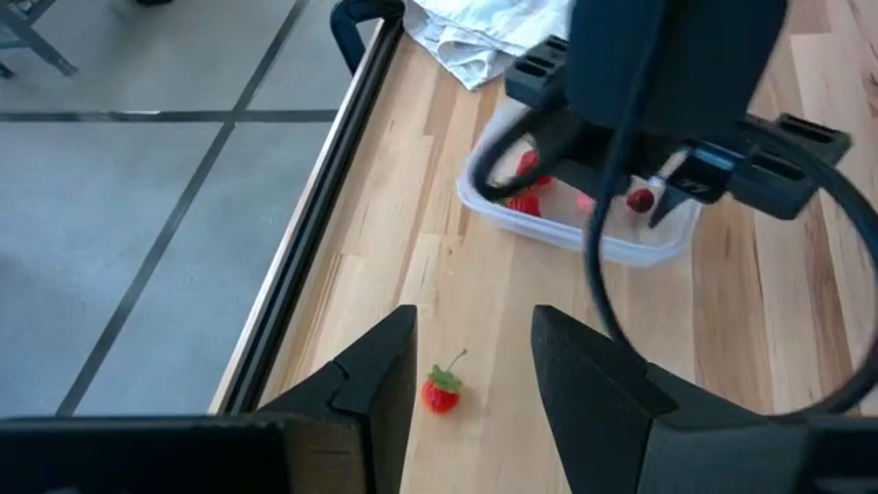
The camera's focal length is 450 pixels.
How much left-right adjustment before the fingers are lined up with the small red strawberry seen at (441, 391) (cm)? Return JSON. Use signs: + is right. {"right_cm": -1}
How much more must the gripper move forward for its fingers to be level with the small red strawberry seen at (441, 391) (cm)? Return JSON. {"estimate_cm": 17}
